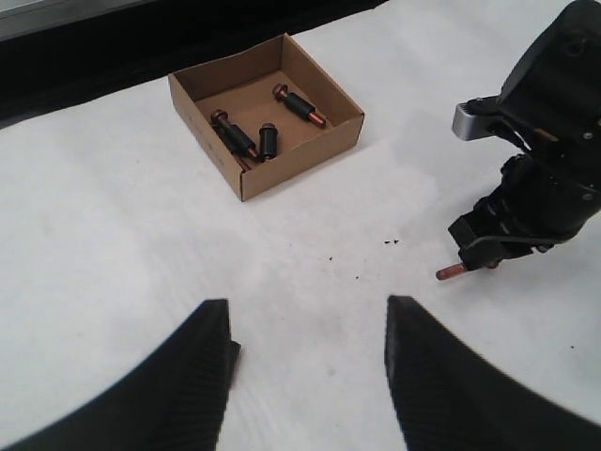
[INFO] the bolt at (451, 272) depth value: 42 cm
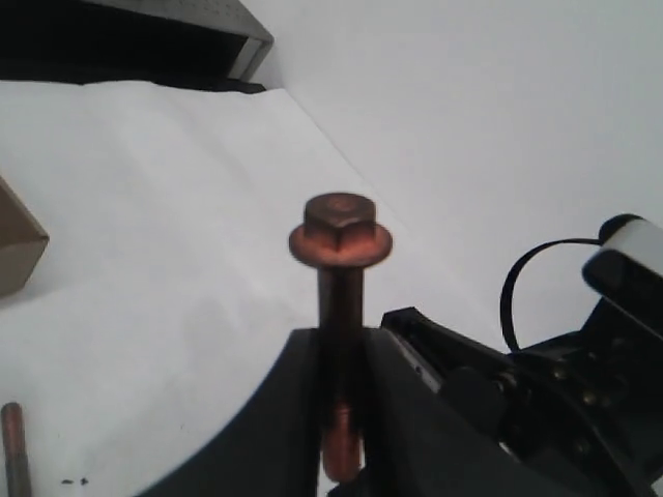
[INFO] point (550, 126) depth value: 65 cm
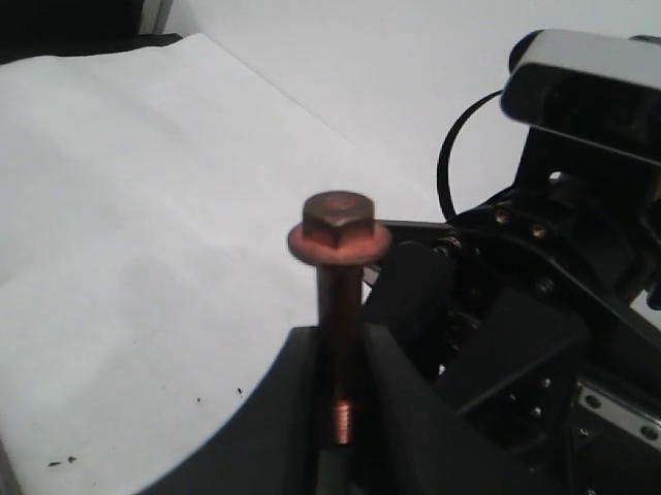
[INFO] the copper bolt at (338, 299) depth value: 10 cm
